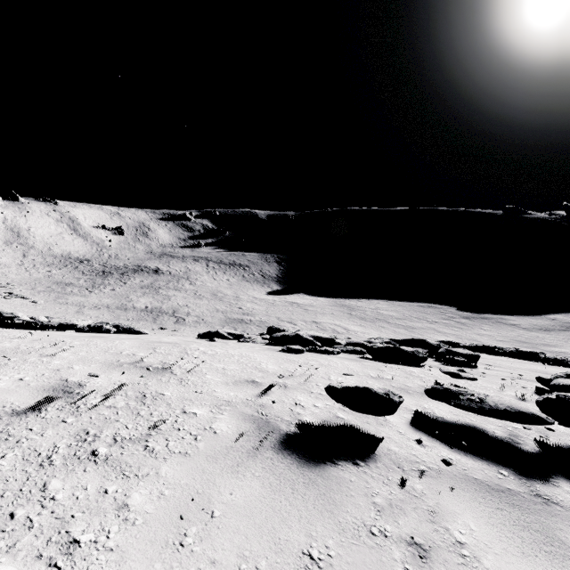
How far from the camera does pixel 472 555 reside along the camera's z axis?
153cm

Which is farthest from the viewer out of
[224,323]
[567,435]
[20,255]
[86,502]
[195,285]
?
[20,255]

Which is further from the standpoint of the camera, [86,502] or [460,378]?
[460,378]

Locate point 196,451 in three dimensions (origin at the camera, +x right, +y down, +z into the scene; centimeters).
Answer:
(-68, 128, 219)

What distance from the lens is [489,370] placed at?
7535 millimetres

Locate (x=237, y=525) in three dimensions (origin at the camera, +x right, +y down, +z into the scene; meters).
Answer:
(-0.26, 1.31, 1.56)

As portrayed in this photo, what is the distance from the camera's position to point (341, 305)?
49875 millimetres

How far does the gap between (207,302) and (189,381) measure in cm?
4066

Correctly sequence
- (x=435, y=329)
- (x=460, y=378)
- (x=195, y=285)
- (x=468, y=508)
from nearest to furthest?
(x=468, y=508), (x=460, y=378), (x=435, y=329), (x=195, y=285)

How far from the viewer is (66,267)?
196 feet

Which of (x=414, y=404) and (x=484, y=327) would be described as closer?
(x=414, y=404)

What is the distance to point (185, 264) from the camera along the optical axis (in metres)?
72.8

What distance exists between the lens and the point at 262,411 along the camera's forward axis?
3.00 metres

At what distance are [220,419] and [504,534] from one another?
2204 mm

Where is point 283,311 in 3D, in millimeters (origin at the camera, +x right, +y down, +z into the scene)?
(-192, 3777, 40969)

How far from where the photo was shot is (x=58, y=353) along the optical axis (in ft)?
14.0

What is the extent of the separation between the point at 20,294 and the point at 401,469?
46.8 metres

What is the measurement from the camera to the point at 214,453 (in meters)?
2.18

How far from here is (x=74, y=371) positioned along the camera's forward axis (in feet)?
11.7

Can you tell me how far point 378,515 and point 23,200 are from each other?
110m

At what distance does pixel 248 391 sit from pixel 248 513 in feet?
6.17

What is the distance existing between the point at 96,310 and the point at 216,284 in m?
27.5
